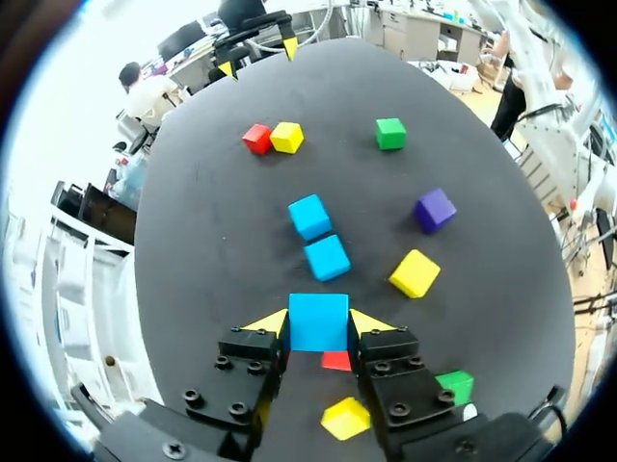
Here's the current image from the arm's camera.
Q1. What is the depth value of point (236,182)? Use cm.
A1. About 26.0 centimeters

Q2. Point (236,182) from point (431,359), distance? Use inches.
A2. About 12.5 inches

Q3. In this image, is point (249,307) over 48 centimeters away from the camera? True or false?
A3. False

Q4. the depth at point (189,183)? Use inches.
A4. About 11.2 inches

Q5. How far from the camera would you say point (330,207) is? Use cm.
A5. About 22.2 centimeters

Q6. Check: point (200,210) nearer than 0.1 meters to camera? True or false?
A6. False

